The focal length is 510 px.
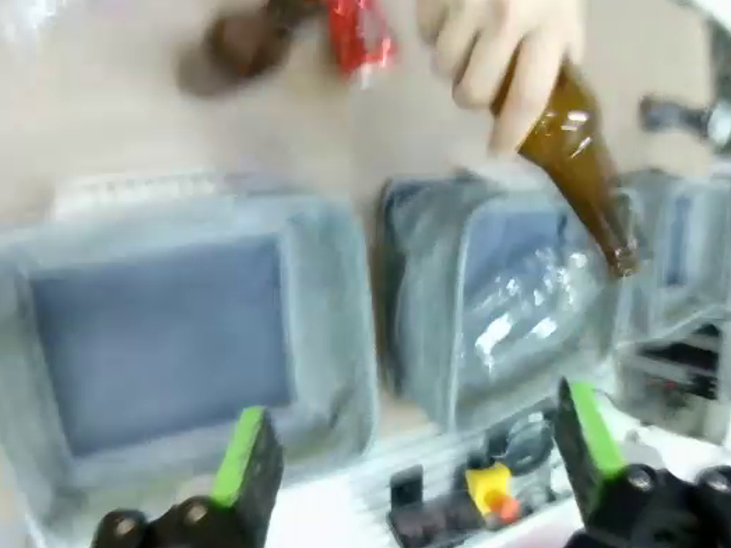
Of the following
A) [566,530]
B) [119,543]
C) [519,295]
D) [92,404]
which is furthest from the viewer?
[566,530]

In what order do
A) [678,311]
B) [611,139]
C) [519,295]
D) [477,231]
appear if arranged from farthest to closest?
[678,311], [611,139], [519,295], [477,231]

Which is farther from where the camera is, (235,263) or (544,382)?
(544,382)

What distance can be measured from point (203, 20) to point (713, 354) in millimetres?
2274

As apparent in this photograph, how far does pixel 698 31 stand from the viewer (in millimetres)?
725

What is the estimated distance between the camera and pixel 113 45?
1.052 ft

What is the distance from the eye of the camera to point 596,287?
0.58 m

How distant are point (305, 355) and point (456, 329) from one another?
0.436ft

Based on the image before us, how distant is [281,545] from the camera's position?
0.64 m

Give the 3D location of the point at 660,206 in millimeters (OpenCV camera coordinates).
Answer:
(376, -87, 569)

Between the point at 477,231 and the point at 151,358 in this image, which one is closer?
the point at 151,358

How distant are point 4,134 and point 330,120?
26.8 centimetres

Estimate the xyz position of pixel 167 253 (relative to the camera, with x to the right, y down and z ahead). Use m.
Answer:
(-0.151, -0.015, 0.365)

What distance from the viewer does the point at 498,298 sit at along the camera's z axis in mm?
541

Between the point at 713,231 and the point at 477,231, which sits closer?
the point at 477,231

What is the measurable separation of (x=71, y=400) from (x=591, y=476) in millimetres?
375

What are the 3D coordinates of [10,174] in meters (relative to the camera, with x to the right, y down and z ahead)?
(-0.259, -0.072, 0.300)

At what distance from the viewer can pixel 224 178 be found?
1.263 ft

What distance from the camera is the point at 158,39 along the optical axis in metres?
0.34

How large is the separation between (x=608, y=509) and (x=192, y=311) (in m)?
0.35

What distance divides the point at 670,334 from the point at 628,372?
173.3 cm

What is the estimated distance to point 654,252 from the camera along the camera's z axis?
0.58 m

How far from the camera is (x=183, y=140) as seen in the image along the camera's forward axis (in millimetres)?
364
